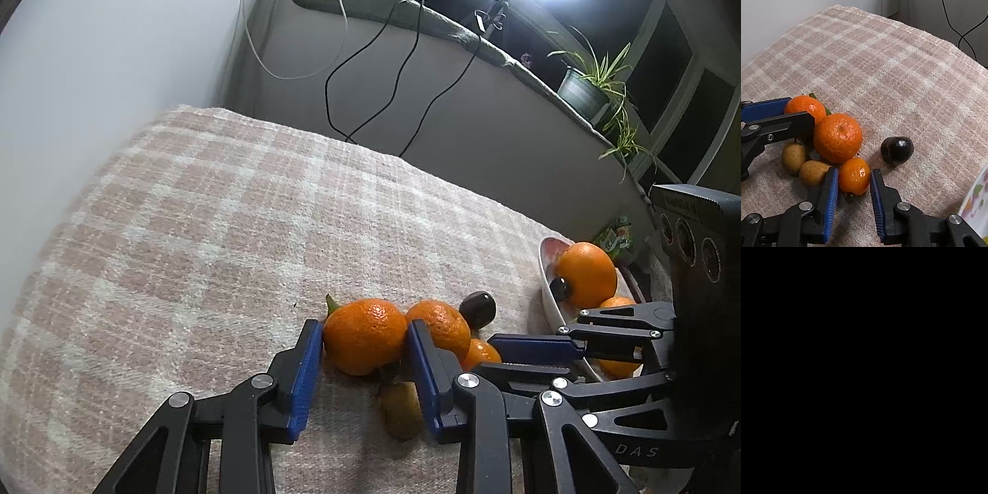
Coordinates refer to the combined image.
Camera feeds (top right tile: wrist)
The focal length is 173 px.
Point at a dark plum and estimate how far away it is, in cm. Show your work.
Pixel: (897, 150)
Opposite edges: (881, 155), (913, 144)
Size in pixels = √((913 - 881)² + (155 - 144)²) = 34 px
Real size ≈ 2.6 cm
Depth = focal length × real size / size in pixels = 173 × 2.6 / 34 = 13.2 cm
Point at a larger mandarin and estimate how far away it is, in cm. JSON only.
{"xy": [837, 138], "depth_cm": 12.5}
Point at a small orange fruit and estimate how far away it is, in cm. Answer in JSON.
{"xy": [854, 176], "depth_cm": 12.0}
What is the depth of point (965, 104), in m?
0.153
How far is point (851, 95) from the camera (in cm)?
17.6
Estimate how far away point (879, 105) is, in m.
0.166
